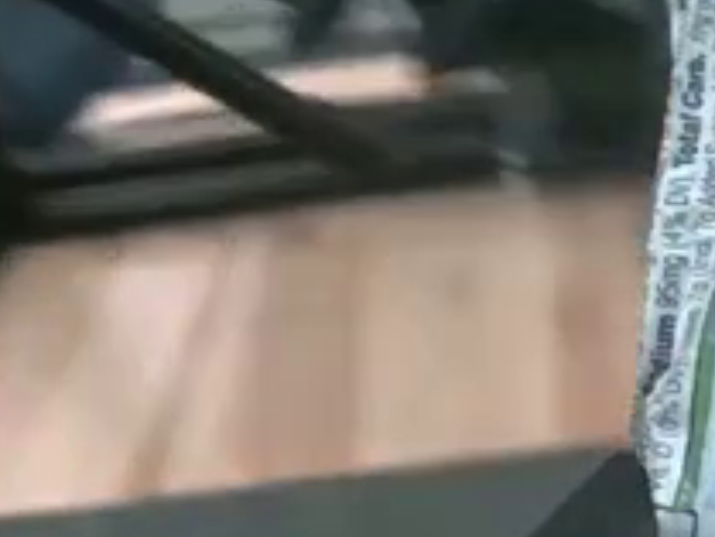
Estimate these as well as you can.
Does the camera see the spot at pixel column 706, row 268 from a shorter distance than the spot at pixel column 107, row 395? Yes
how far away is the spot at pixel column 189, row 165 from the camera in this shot 73.8 cm
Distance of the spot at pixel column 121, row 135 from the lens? 78.2 cm
